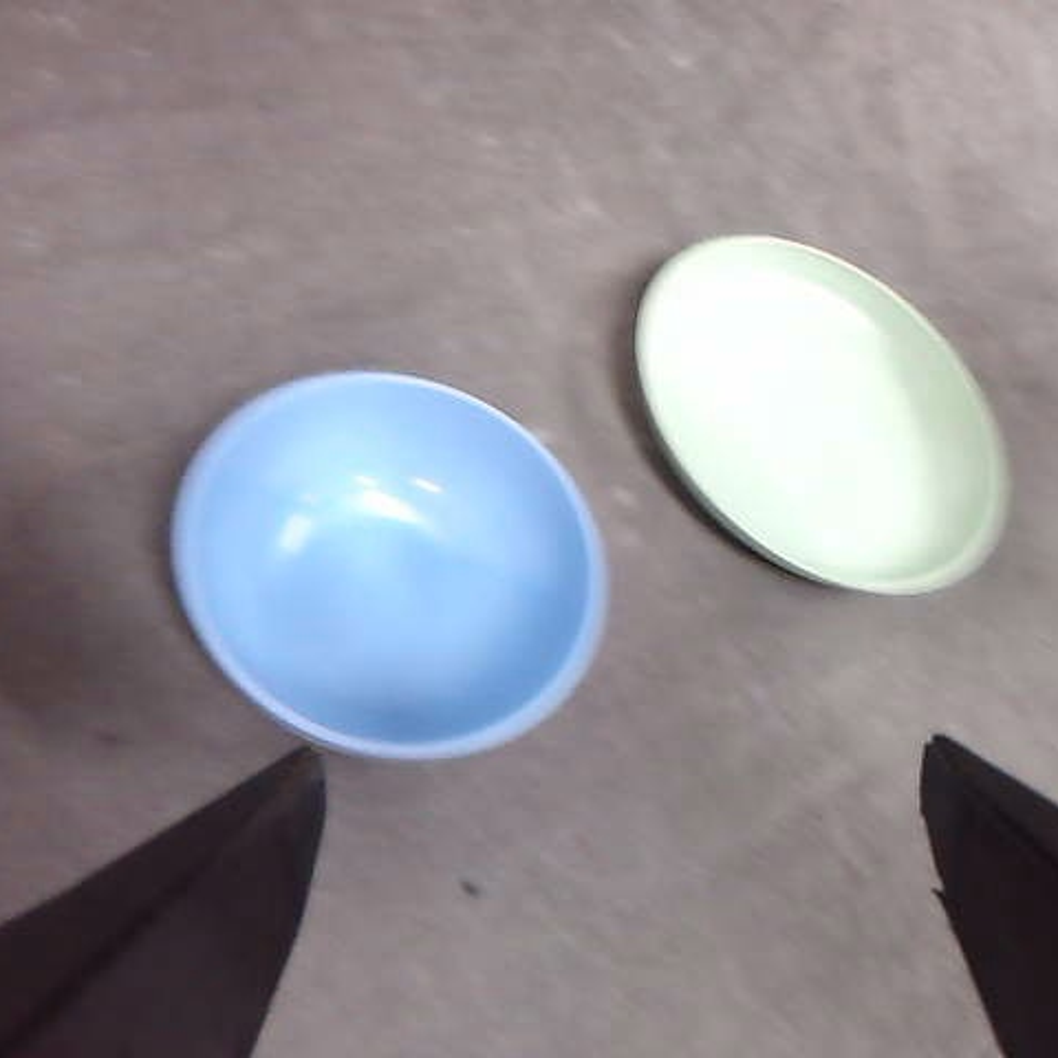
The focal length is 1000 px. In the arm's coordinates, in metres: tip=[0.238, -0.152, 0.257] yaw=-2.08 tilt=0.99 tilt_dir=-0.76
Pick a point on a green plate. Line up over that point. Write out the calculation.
Green plate: at (821, 413)
Going straight down, the gripper lands at: (366, 1034)
Gap right in the picture ≈ 0.188 m
Gap up in the picture ≈ 0.291 m
Picture right, in the arm's axes = (cos(yaw), sin(yaw)) = (cos(-2.08), sin(-2.08)) = (-0.487, -0.873)
Picture up, in the arm's axes = (-sin(yaw), cos(yaw)) = (0.873, -0.487)
Move = gap right * picture right + gap up * picture up = 0.188 * (-0.487, -0.873) + 0.291 * (0.873, -0.487) = (0.162, -0.306) m
New position = tip + move = (0.238, -0.152) + (0.162, -0.306) = (0.400, -0.458) m
Length of the move = sqrt(0.162^2 + (-0.306)^2) = 0.346 m
Lined up before moving (within 0.02 m)? 0.346 >= 0.02, so no
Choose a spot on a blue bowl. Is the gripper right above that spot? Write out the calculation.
Blue bowl: at (386, 560)
Going straight down, the gripper lands at: (366, 1034)
Gap right in the picture ≈ -0.016 m, after correcting for the viewing angle (in raw pixels, the point is right of the landing spot)
Gap up in the picture ≈ 0.155 m
Picture right, in the arm's axes = (cos(yaw), sin(yaw)) = (cos(-2.08), sin(-2.08)) = (-0.487, -0.873)
Picture up, in the arm's axes = (-sin(yaw), cos(yaw)) = (0.873, -0.487)
Move = gap right * picture right + gap up * picture up = -0.016 * (-0.487, -0.873) + 0.155 * (0.873, -0.487) = (0.143, -0.062) m
New position = tip + move = (0.238, -0.152) + (0.143, -0.062) = (0.381, -0.214) m
Length of the move = sqrt(0.143^2 + (-0.062)^2) = 0.156 m
Lined up (within 0.02 m)? 0.156 >= 0.02, so no
